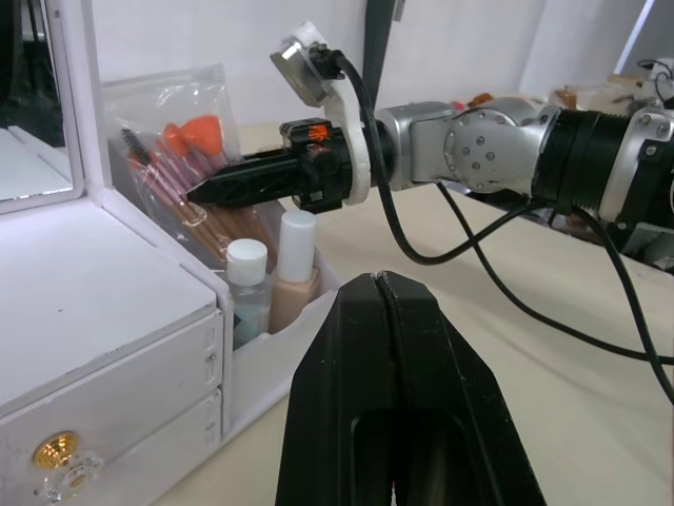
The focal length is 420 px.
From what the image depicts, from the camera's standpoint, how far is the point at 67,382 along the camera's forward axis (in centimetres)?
14.0

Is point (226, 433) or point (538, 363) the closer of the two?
point (226, 433)

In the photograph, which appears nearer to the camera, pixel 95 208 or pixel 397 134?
pixel 95 208

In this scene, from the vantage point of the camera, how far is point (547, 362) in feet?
1.192

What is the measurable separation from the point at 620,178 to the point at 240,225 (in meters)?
0.228

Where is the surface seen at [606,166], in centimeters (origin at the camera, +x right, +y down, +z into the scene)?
(14.9, -4.5, 23.1)

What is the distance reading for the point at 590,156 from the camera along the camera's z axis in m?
0.235

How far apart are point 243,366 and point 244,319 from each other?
27 millimetres

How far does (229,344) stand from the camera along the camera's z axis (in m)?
0.205

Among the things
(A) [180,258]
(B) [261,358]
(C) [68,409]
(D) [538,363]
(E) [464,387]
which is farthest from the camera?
(D) [538,363]

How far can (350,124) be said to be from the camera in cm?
26.4

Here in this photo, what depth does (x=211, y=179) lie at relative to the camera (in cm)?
25.5

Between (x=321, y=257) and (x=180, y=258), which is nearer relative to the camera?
(x=180, y=258)

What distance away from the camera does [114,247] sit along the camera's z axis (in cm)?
20.5

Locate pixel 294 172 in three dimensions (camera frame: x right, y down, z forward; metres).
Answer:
(-0.029, -0.048, 0.267)

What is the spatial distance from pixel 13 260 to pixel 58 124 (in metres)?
0.085

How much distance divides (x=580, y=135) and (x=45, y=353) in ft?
0.912

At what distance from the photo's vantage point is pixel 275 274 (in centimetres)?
28.0

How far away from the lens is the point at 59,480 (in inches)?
5.91

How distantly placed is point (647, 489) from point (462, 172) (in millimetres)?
241

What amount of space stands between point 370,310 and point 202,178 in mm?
215

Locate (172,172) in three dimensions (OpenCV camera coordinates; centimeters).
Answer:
(-10.5, -4.7, 25.9)

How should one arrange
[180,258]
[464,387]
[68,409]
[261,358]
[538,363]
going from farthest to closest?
[538,363] > [261,358] > [180,258] > [68,409] > [464,387]
